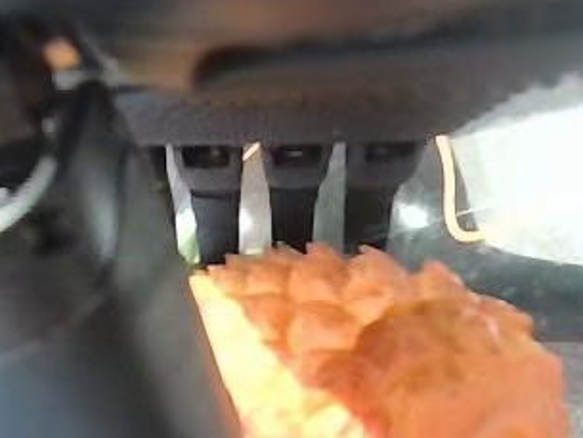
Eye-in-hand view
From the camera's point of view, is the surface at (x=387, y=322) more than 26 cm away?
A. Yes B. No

B

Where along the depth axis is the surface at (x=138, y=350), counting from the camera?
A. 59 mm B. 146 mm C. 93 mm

A

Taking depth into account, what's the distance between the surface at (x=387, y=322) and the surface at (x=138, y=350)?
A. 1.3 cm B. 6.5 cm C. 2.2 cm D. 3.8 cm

B

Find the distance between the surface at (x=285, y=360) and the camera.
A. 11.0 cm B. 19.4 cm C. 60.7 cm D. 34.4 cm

A

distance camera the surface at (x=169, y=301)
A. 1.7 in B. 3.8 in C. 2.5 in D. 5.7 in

C

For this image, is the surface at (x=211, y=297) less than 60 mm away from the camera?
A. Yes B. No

B

